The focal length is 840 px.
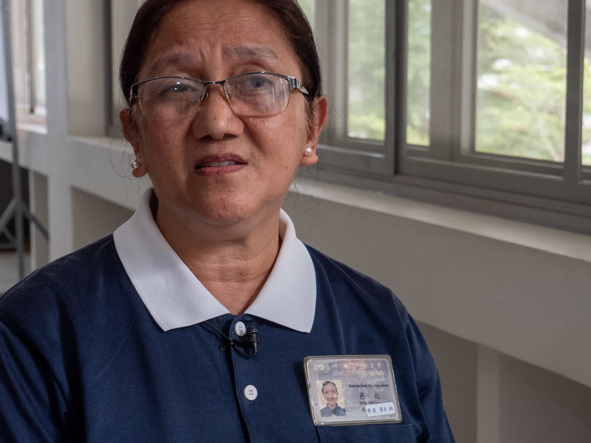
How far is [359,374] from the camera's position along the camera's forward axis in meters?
1.13

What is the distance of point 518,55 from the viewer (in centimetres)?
197

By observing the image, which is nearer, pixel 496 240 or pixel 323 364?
pixel 323 364

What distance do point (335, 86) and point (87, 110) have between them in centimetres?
241

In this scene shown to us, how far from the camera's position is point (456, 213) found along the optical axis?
2037mm

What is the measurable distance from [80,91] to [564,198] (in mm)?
3530

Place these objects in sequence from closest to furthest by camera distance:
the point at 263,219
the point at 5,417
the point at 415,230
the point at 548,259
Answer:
the point at 5,417, the point at 263,219, the point at 548,259, the point at 415,230

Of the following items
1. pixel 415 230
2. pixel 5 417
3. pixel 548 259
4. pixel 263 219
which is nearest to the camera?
pixel 5 417

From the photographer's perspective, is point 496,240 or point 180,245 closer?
point 180,245

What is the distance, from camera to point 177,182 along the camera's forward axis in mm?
1109

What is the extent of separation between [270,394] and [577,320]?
2.32ft

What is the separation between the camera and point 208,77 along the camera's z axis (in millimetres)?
1119

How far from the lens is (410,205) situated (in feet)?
7.13

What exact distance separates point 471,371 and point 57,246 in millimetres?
3557

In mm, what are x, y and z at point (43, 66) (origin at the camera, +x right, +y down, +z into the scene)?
(-1937, -1193, 6489)

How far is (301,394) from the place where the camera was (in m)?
1.08

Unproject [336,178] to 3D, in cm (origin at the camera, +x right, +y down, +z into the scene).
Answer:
(13, -13, 264)

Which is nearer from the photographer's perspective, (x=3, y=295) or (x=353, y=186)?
(x=3, y=295)

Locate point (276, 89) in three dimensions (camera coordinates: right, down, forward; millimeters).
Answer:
(-25, -178, 1134)

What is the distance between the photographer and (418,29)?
2277 mm

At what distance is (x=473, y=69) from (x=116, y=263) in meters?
1.30

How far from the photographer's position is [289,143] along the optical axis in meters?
1.15

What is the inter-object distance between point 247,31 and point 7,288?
17.6 feet
